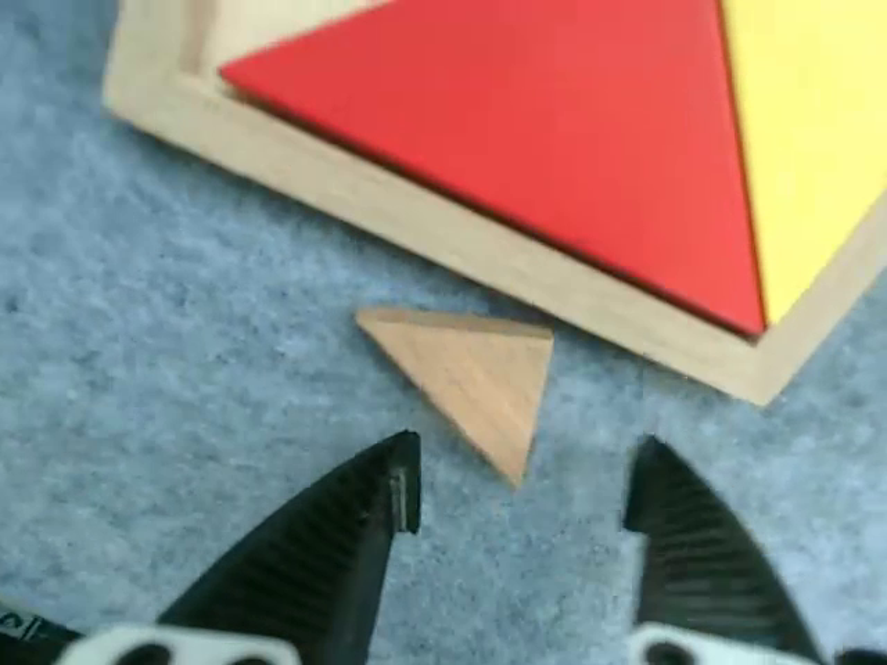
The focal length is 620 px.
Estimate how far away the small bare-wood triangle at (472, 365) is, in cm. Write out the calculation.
Actual size ≈ 2.1 cm
Opposite edges: (434, 403), (517, 323)
Size in pixels = √((517 − 434)² + (403 − 323)²) = 115 px
Depth = focal length × actual size / size in pixels = 620 × 2.1 / 115 = 11.3 cm
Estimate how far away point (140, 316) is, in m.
0.115
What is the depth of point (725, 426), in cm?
12.5
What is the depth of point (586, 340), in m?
0.117
